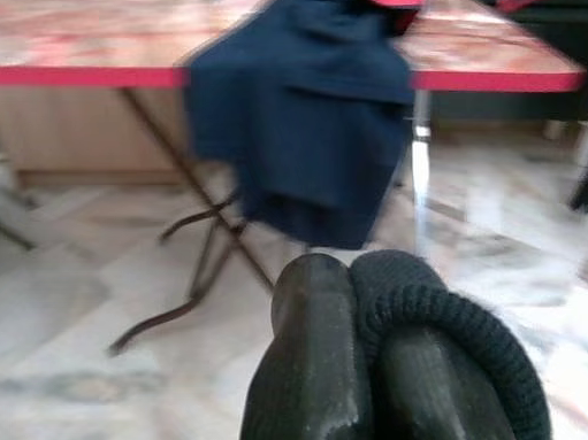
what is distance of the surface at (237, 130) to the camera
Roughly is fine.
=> 0.46 meters
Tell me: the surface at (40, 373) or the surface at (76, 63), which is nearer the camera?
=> the surface at (76, 63)
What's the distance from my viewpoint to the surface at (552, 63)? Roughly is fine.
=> 0.45 meters
